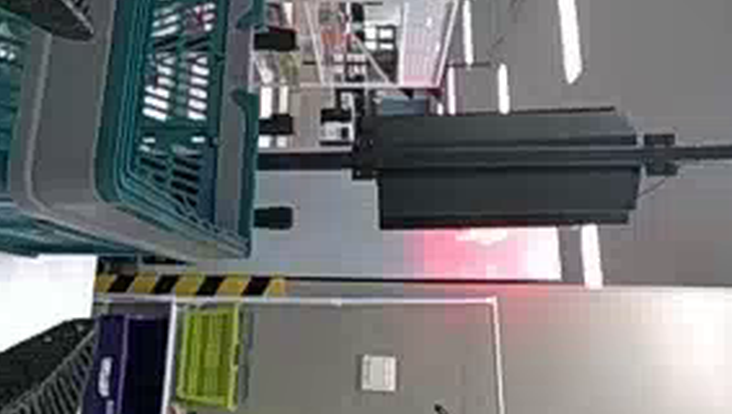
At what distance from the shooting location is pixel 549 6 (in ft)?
16.212

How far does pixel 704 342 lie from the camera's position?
215.4cm

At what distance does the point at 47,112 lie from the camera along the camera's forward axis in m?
0.278

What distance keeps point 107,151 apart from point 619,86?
151.84 inches

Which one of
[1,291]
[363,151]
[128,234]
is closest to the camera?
[128,234]

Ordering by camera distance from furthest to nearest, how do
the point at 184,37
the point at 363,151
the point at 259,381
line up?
1. the point at 259,381
2. the point at 363,151
3. the point at 184,37

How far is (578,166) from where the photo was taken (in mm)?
1553

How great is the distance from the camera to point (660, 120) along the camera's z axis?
10.381ft

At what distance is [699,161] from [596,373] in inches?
37.57

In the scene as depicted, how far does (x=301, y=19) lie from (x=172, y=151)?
1692 mm

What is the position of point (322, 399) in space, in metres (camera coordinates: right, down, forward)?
(-0.172, 0.723, 2.147)

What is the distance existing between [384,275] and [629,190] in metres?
0.983

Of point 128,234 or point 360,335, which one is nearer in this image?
point 128,234

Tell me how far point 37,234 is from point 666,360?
2223 mm

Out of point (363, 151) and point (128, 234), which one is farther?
point (363, 151)

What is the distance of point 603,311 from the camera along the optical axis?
7.176 feet

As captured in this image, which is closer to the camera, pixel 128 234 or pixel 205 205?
pixel 128 234

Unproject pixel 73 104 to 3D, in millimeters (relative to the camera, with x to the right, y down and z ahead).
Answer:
(-153, -53, 279)

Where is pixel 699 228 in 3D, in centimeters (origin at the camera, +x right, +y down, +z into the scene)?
(157.4, 9.9, 280.5)

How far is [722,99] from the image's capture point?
2.635 m

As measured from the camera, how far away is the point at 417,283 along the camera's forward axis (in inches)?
89.18

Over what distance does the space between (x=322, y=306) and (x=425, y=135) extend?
0.918m

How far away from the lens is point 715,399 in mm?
2110
